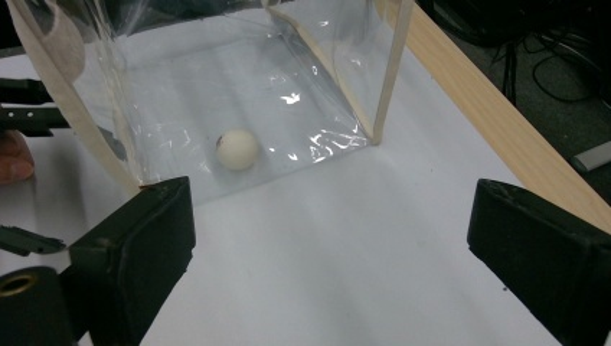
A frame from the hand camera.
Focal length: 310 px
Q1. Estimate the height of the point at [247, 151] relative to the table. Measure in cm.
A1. 2.9

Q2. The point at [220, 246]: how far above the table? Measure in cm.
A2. 0.0

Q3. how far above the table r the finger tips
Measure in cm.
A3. 18.1

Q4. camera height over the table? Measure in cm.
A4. 28.2

